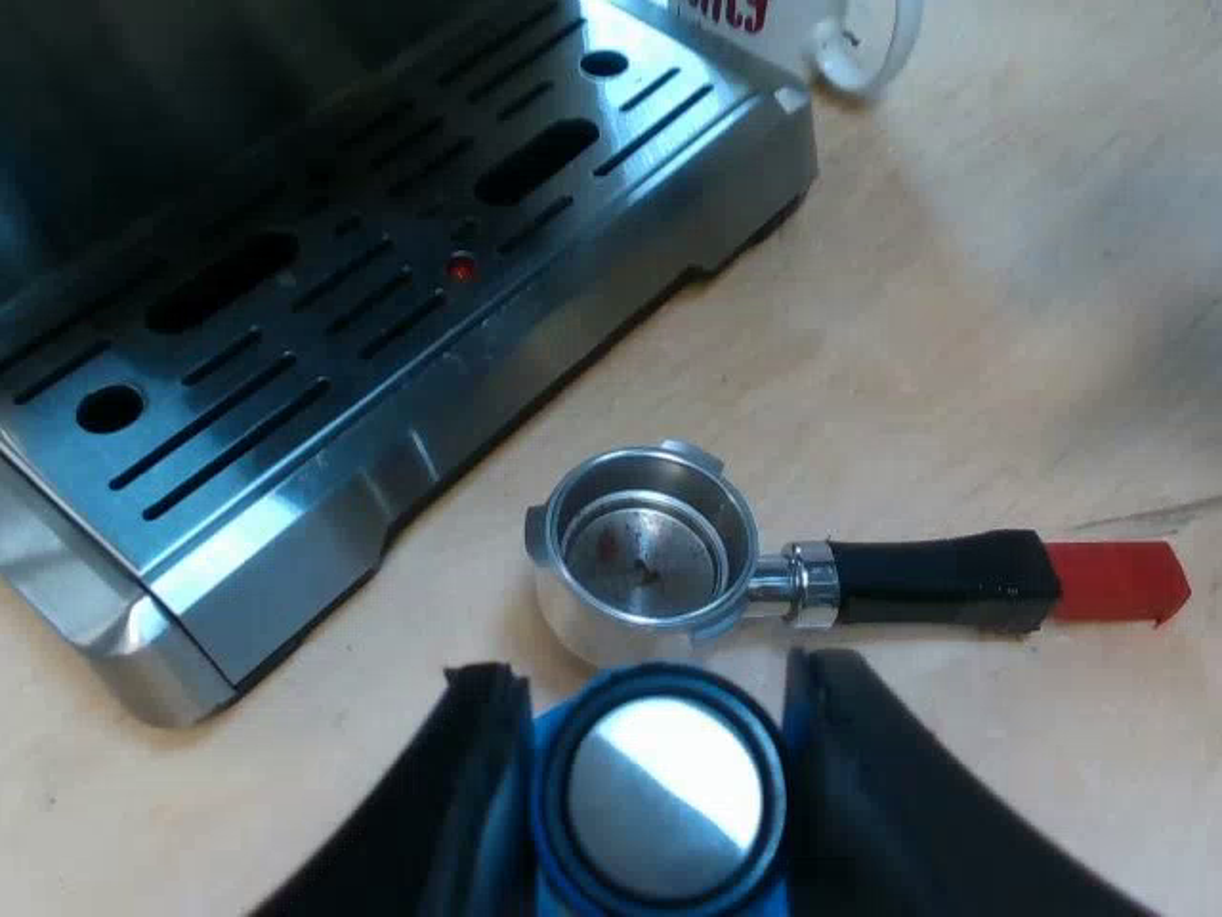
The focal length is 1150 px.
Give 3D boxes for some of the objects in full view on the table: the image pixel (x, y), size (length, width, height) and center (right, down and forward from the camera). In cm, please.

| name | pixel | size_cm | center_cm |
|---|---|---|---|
| metal portafilter | [638, 553] | [20.0, 6.0, 6.8] | [7.7, 2.8, 34.7] |

